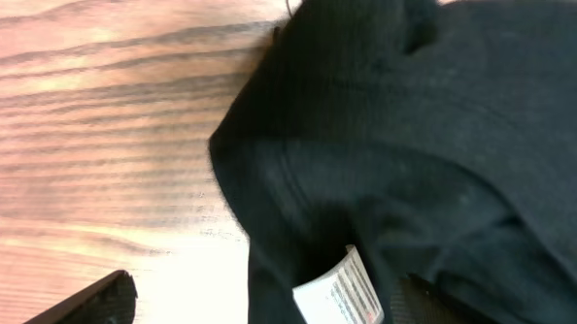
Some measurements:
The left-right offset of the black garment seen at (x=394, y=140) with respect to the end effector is 6.4 centimetres right.
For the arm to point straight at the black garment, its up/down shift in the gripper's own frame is 2.2 centimetres up.
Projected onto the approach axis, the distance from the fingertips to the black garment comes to 7.6 centimetres.
